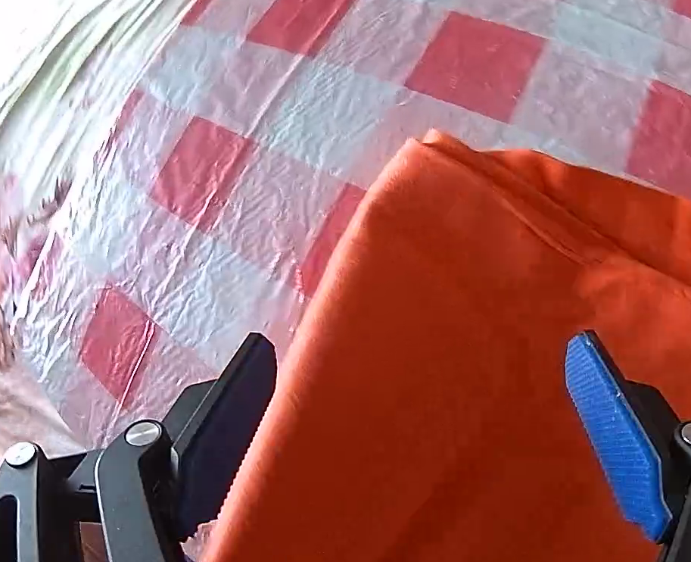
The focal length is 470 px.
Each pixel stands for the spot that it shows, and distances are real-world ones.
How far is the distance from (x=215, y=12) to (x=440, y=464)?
11.61 inches

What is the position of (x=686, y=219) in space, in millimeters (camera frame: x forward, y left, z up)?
(145, -130, 21)

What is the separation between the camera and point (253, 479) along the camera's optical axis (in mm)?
193

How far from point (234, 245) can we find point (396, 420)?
0.12 meters

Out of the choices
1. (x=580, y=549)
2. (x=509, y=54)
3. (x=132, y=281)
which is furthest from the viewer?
(x=132, y=281)

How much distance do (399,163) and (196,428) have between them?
14.4 centimetres

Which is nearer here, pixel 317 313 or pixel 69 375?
pixel 317 313

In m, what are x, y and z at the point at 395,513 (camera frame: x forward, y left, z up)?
(0.174, -0.017, -0.096)

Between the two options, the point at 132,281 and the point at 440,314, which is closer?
the point at 440,314

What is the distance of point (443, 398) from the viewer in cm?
17.6

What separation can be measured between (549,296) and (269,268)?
127mm

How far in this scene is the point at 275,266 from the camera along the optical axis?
0.22 m

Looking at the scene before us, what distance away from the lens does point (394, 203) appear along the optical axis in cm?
19.2

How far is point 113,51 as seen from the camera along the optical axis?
0.48 m

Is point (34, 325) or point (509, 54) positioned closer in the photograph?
point (509, 54)

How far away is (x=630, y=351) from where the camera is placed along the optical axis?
15.2 centimetres

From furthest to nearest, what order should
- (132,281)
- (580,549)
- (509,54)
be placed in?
(132,281)
(509,54)
(580,549)

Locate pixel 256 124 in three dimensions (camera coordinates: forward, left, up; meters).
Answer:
(0.235, 0.049, 0.081)

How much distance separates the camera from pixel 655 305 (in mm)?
149

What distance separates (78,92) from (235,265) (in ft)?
1.48

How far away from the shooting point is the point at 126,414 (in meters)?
0.23

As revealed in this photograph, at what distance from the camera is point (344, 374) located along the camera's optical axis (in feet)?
0.62

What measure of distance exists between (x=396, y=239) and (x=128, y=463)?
0.14 m
